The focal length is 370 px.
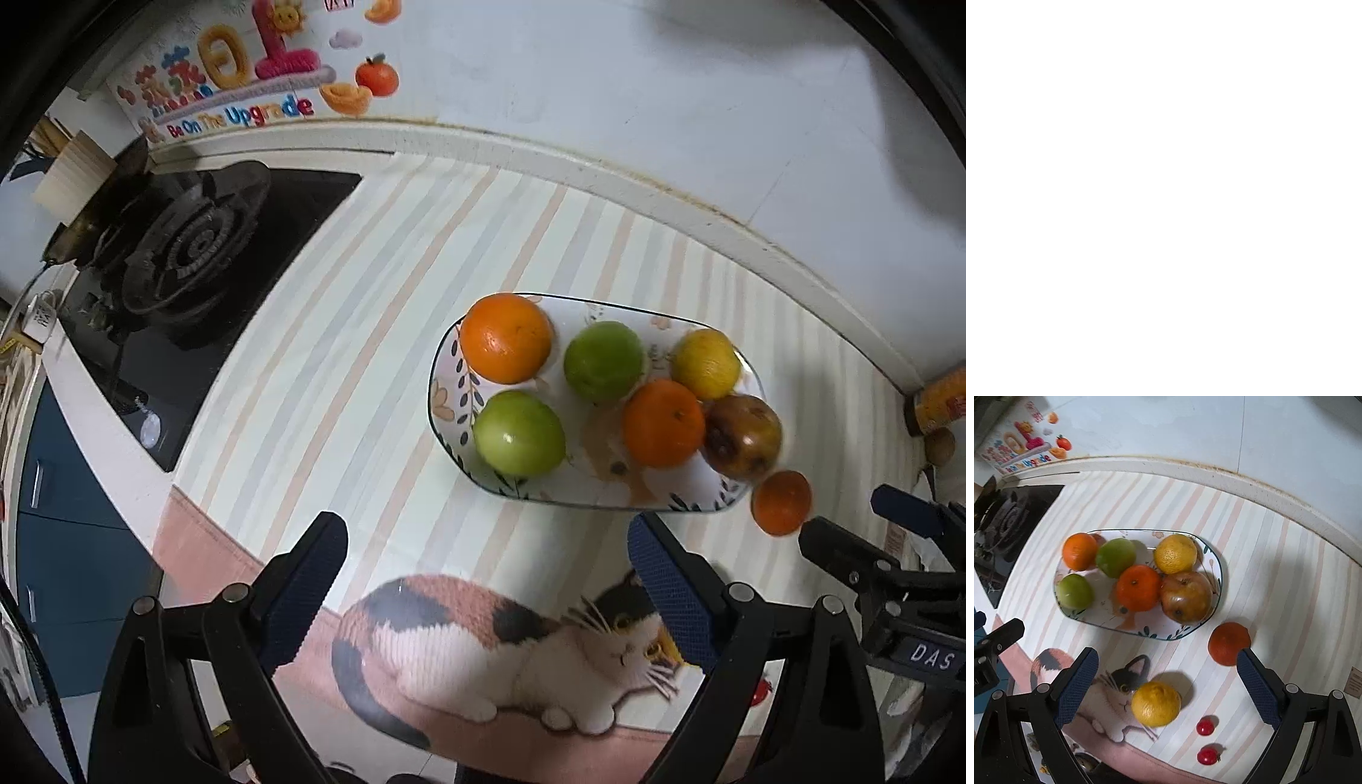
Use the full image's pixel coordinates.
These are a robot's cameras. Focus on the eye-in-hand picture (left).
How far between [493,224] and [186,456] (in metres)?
0.387

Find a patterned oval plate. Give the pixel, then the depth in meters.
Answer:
(444, 399), 0.263 meters

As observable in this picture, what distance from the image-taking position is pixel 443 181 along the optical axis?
14.31 inches

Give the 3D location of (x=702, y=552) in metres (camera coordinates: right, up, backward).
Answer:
(0.173, -0.114, -0.247)

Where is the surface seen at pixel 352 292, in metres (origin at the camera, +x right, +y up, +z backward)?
(-0.125, 0.111, -0.319)

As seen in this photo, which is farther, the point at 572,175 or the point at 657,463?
the point at 572,175

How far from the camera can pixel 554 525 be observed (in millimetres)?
258

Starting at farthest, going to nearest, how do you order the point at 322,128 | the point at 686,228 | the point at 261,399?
the point at 322,128 → the point at 686,228 → the point at 261,399

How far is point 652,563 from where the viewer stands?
0.095 meters

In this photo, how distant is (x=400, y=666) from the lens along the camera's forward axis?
0.226 metres

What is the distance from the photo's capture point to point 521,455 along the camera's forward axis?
223mm

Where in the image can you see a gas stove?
(175, 253)

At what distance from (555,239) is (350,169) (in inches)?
11.07

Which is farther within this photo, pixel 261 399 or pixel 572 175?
pixel 572 175

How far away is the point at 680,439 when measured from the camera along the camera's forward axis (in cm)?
22.1

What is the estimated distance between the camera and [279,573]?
7.6 centimetres

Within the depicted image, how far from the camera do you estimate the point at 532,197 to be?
0.353 meters

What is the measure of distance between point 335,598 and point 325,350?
0.208 metres

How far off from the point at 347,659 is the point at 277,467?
0.549 ft
